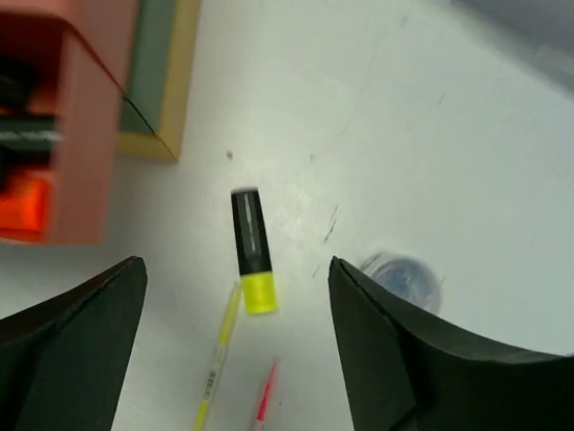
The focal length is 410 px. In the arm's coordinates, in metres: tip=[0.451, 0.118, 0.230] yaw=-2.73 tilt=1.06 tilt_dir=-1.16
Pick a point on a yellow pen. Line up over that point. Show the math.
Yellow pen: pixel (234, 302)
Going straight down, the gripper lands at: (245, 282)
Offset right in the image ~ -0.009 m
Offset up in the image ~ -0.017 m
Image right, in the arm's axes = (cos(yaw), sin(yaw)) = (cos(-2.73), sin(-2.73)) = (-0.916, -0.400)
Image up, in the arm's axes = (-sin(yaw), cos(yaw)) = (0.400, -0.916)
Move = offset right * image right + offset up * image up = -0.009 * (-0.916, -0.400) + (-0.017) * (0.400, -0.916) = (0.001, 0.019) m
New position = tip + move = (0.451, 0.118) + (0.001, 0.019) = (0.452, 0.137) m
Length of the move = sqrt(0.001**2 + 0.019**2) = 0.019 m
Lined up before the move (within 0.02 m)? 0.019 < 0.02, so yes
